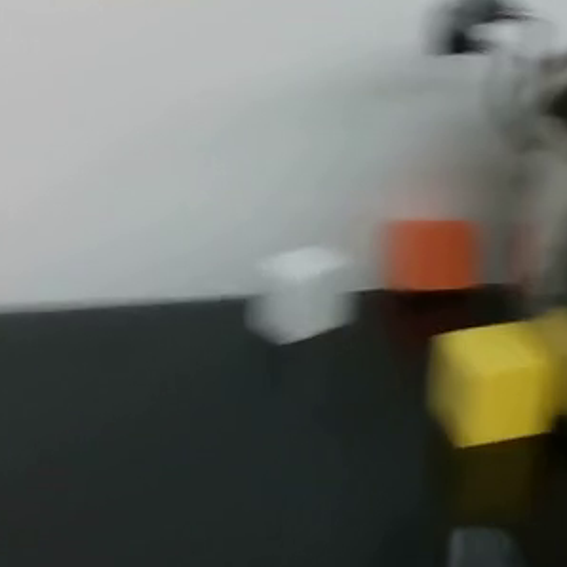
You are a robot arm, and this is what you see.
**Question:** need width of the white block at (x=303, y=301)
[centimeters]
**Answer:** I'd estimate 5.0cm.

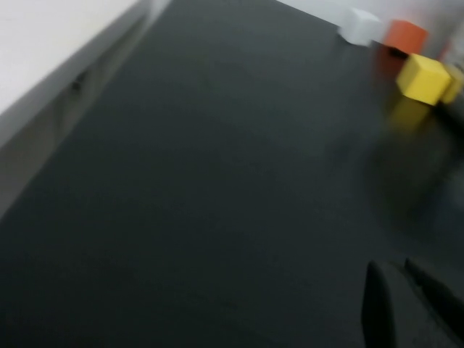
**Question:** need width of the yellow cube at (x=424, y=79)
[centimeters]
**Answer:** I'd estimate 5.3cm.

